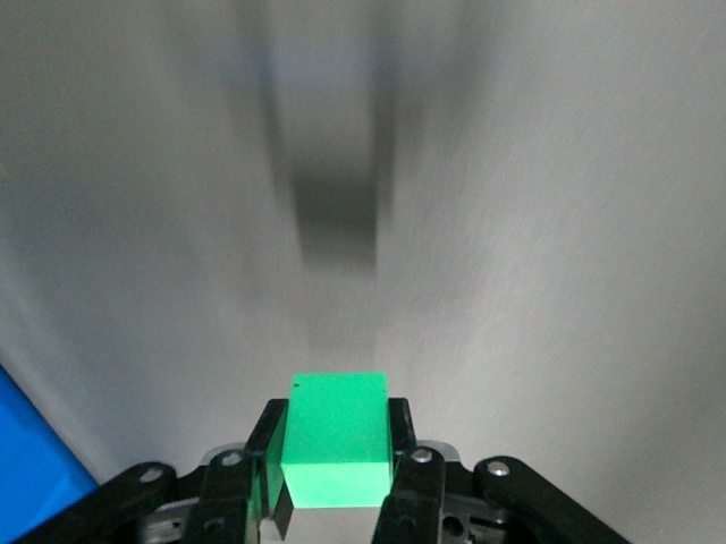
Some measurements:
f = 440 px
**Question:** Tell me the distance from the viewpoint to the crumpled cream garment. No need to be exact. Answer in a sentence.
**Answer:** I can't tell, because I don't see any crumpled cream garment.

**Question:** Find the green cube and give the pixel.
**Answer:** 337,438

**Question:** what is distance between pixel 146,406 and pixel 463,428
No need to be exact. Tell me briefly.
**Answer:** 22cm or so.

